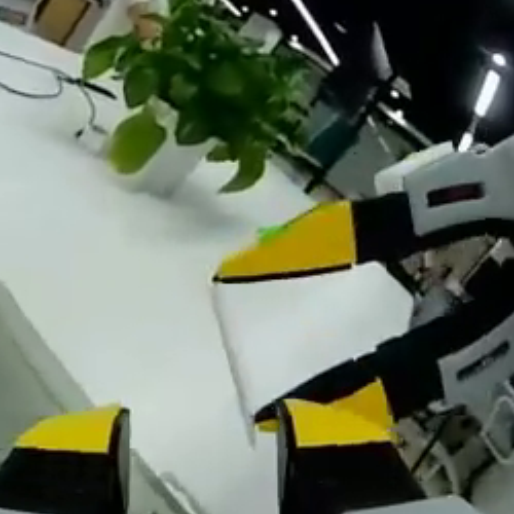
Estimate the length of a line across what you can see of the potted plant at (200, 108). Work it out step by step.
True size ≈ 28.8 cm
Endpoints: (123, 35), (263, 167)
Size in the image = sqrt((263 - 123)^2 + (167 - 35)^2) = 192 px
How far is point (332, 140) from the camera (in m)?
1.903
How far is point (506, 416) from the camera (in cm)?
172.5
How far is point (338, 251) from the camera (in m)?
0.136
